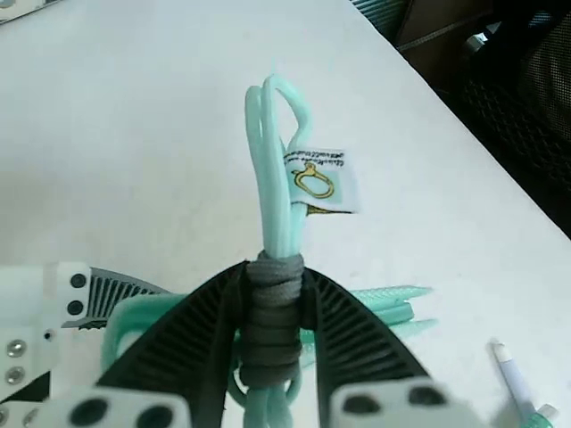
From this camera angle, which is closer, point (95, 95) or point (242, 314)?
point (242, 314)

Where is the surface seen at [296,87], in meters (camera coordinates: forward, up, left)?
(0.446, 0.140, -0.002)

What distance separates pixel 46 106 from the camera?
1.241ft

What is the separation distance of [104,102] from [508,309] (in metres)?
0.435

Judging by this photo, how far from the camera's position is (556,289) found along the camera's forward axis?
0.404 metres

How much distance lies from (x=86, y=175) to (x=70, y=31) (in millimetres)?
173

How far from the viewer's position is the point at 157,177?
0.370m

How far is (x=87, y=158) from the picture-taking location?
0.365 meters

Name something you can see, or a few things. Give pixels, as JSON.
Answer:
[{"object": "small tag", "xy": [323, 180]}]

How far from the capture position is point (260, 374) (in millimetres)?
123

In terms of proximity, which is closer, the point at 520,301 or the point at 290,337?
the point at 290,337

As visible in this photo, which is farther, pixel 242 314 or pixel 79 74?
pixel 79 74

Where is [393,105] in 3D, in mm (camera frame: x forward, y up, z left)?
(464, 126, -114)

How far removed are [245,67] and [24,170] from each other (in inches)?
9.38

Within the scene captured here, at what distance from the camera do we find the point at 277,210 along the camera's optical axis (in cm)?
12.7

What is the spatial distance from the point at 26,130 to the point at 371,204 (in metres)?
0.329

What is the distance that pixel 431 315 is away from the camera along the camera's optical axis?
0.365 metres

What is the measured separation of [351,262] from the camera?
0.372 meters
